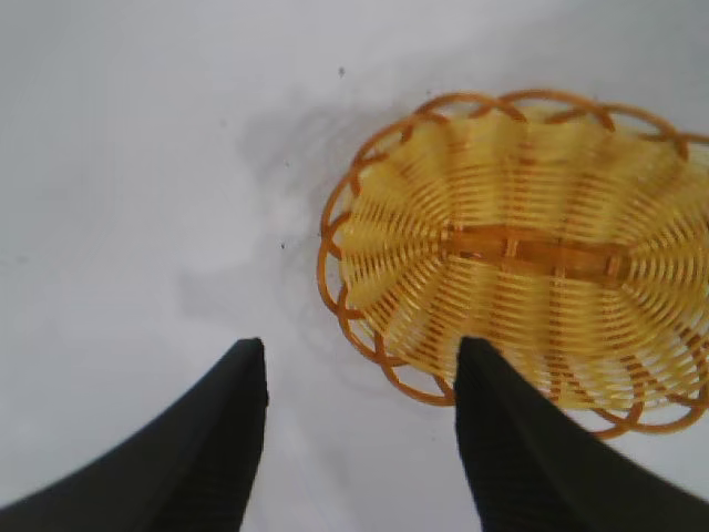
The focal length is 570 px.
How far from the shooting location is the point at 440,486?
294 mm

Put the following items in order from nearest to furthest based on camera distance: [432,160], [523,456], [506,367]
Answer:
[523,456] < [506,367] < [432,160]

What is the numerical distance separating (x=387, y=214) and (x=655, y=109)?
0.123 metres

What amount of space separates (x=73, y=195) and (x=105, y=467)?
255mm

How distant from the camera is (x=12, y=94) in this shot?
0.291 m

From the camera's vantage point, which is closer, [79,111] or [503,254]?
[503,254]

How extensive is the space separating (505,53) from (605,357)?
0.445 ft

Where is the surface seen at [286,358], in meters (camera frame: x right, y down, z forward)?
(-0.039, 0.055, 0.294)

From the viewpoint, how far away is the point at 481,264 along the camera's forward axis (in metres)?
0.234

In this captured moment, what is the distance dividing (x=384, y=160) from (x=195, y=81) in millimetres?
118

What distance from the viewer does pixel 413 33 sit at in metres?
0.259

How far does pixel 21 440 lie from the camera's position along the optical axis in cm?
32.5

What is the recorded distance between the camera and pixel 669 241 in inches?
8.63

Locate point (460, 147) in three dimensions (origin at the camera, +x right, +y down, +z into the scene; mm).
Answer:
(37, -39, 216)

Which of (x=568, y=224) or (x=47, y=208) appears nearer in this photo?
(x=568, y=224)

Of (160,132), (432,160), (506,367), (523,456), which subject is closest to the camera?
(523,456)

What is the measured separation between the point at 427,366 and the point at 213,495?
0.505 ft

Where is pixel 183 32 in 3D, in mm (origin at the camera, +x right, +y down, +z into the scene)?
(-85, -105, 275)

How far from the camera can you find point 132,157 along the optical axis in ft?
0.946

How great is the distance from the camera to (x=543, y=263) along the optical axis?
0.230 metres

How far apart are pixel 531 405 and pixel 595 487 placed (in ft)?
0.076

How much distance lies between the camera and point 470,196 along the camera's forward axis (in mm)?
230

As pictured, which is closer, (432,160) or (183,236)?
(432,160)
